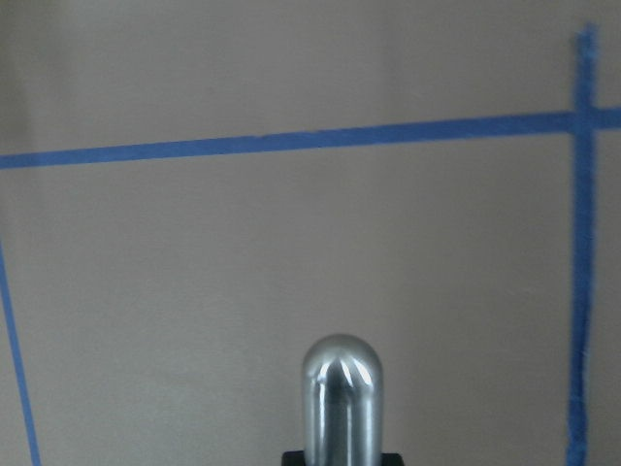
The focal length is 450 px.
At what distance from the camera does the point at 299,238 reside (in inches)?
10.29

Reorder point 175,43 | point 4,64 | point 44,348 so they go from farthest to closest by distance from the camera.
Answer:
point 44,348 > point 4,64 > point 175,43

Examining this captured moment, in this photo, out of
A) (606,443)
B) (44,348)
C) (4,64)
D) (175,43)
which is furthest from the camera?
(44,348)

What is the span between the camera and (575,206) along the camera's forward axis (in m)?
0.213

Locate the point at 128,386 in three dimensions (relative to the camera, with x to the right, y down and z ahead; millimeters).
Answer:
(-133, 110, 329)

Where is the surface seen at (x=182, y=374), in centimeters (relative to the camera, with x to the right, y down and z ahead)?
(-8.8, 9.5, 31.0)

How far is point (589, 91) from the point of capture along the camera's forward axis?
0.663ft

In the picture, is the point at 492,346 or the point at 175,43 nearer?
the point at 492,346

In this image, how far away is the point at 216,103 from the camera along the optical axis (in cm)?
26.3

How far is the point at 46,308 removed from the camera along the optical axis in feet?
1.122

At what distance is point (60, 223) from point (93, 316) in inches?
2.76

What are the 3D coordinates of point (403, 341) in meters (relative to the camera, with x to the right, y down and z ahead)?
(0.052, 0.059, 0.252)

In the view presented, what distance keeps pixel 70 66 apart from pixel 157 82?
0.068 metres

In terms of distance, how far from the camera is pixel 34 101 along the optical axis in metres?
0.308

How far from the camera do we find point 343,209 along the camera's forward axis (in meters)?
0.250

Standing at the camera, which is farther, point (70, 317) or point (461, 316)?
point (70, 317)

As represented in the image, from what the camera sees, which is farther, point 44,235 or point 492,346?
point 44,235

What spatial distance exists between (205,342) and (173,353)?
2.9 cm

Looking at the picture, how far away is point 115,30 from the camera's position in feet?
0.905

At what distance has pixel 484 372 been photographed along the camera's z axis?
24.1cm

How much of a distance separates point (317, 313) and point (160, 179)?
130 millimetres

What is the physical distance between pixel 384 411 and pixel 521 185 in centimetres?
14.7

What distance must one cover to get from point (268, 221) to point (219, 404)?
0.133 m
